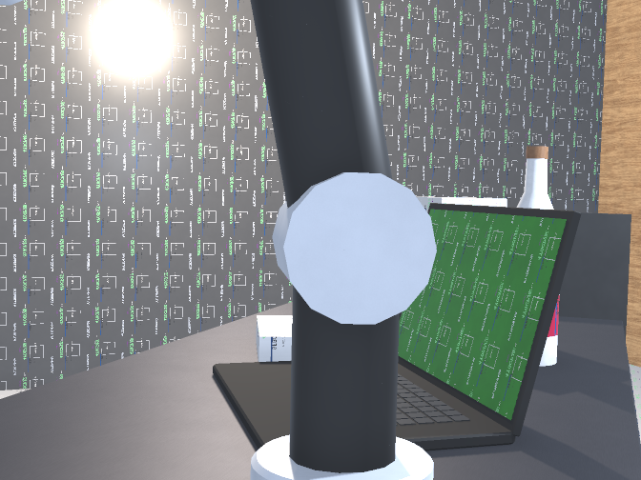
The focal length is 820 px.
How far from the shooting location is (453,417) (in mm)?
797

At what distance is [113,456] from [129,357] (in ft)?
1.368

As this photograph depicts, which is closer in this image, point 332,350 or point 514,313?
point 332,350

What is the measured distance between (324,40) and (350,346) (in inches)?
8.27

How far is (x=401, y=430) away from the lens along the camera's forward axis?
2.474 feet

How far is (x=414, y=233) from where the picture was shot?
0.551 m

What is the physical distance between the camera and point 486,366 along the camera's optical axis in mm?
832

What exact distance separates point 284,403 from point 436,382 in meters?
0.190

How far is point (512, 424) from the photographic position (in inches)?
29.86

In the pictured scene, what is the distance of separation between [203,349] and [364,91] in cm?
70.0

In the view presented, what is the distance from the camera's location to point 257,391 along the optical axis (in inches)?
35.15

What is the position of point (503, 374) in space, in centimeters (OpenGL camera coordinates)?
(18.0, -13.3, -79.7)

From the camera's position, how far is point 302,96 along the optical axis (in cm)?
55.7

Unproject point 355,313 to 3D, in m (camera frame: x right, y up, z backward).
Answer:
(0.023, -0.050, -0.550)

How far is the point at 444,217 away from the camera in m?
1.034

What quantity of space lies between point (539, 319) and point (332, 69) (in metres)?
0.345

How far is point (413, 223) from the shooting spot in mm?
551

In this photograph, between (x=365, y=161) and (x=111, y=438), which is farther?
(x=111, y=438)

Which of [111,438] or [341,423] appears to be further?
[111,438]

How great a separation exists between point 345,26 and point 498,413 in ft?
1.376

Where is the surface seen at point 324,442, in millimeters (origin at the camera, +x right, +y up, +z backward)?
(3, -142, -575)
